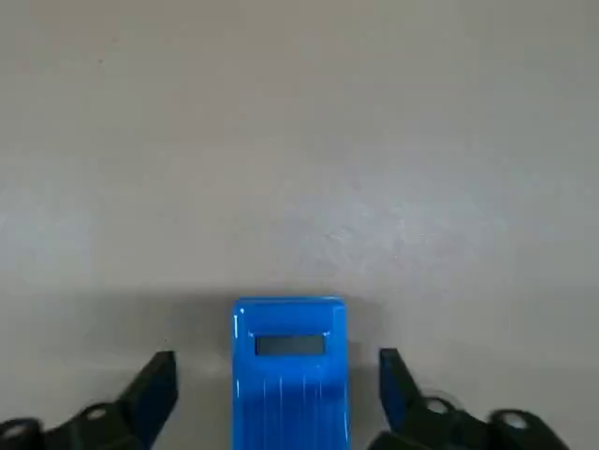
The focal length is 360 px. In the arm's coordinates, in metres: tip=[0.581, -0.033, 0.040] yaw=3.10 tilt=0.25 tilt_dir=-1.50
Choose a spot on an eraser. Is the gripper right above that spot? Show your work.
Eraser: at (291, 375)
Spot straight below the gripper: (280, 353)
Error right in the picture ≈ 0.005 m
Error up in the picture ≈ -0.009 m
Picture right, in the arm's axes = (cos(yaw), sin(yaw)) = (cos(3.10), sin(3.10)) = (-0.999, 0.042)
Picture up, in the arm's axes = (-sin(yaw), cos(yaw)) = (-0.042, -0.999)
Move = error right · picture right + error up · picture up = 0.005 · (-0.999, 0.042) + (-0.009) · (-0.042, -0.999) = (-0.005, 0.009) m
Target = tip + move = (0.581, -0.033) + (-0.005, 0.009) = (0.576, -0.024) m
Distance to move = √((-0.005)² + 0.009²) = 0.010 m
Lined up (within 0.02 m)? 0.010 < 0.02, so yes
